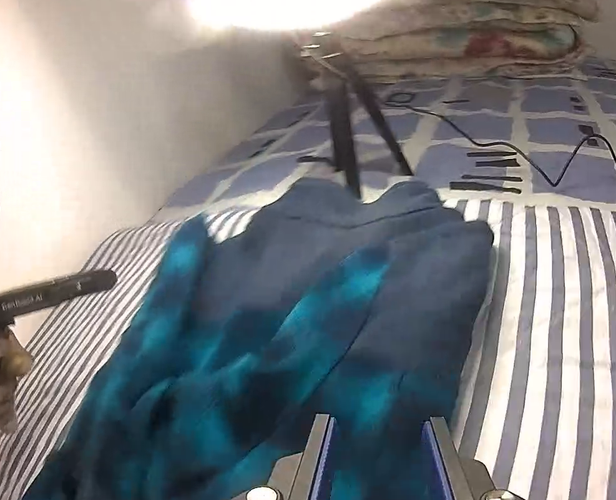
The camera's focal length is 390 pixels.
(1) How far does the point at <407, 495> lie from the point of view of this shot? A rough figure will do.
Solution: ~15 cm
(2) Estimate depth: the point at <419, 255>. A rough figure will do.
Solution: ~27 cm
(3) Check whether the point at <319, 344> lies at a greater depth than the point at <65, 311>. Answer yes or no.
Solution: no
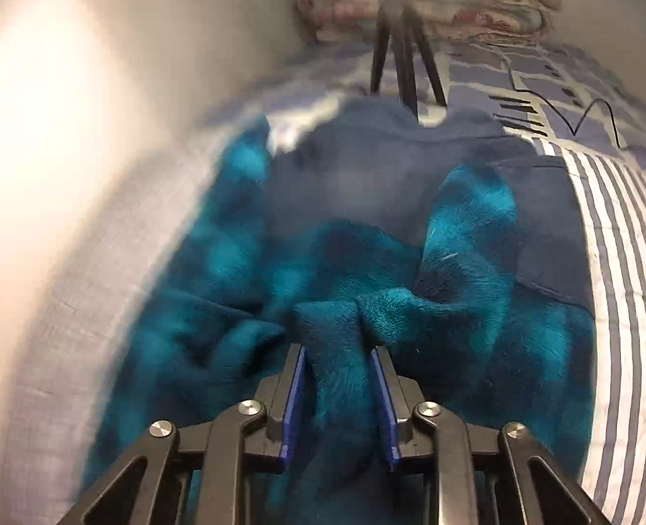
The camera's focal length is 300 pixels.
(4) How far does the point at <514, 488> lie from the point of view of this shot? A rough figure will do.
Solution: ~4 cm
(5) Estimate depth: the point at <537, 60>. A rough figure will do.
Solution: ~33 cm
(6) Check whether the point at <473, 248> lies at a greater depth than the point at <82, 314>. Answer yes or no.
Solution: no
